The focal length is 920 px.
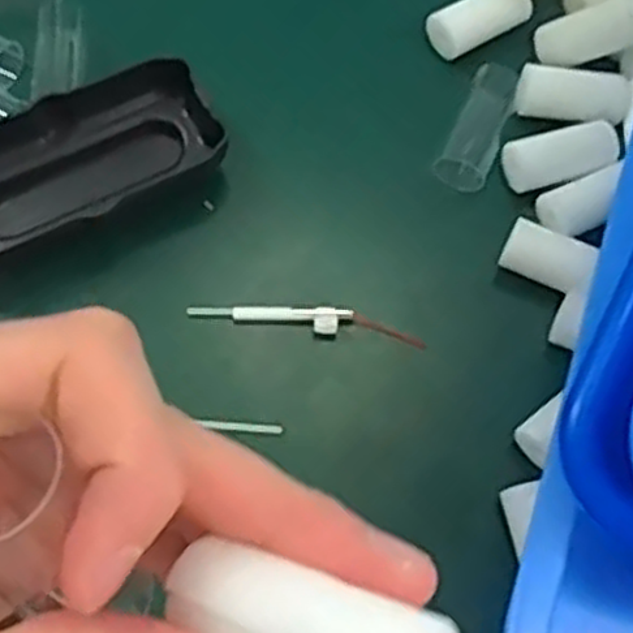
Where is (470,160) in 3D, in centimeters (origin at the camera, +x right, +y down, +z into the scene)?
(6.0, -6.1, 35.7)

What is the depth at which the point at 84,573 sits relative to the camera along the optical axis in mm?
129

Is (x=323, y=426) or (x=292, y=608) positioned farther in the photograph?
(x=323, y=426)

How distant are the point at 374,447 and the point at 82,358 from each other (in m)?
0.219

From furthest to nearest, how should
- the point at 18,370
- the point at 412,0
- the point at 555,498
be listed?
the point at 412,0 > the point at 555,498 > the point at 18,370

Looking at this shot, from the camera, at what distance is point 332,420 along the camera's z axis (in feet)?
1.122

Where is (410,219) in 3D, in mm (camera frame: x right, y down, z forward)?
(38, -39, 370)

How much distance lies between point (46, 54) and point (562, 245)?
0.221 metres

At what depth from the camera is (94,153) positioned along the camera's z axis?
363 millimetres

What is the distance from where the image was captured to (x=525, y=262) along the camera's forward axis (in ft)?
1.129

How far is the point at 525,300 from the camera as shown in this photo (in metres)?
0.350

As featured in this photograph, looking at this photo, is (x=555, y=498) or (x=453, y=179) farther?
(x=453, y=179)

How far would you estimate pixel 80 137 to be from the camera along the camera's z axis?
35.9 centimetres

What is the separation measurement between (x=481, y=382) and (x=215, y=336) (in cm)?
10.0

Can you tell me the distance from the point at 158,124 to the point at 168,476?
256 millimetres

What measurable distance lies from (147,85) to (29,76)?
0.187 feet

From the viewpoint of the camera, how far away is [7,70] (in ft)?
1.216

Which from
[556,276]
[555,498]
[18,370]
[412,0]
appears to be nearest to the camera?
[18,370]

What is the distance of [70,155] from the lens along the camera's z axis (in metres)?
0.361

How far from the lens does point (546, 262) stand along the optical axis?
1.120 feet

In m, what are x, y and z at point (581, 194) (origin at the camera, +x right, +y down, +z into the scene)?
(0.101, -0.046, 0.352)

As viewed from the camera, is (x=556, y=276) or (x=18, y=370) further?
(x=556, y=276)

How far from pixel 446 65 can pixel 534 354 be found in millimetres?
132
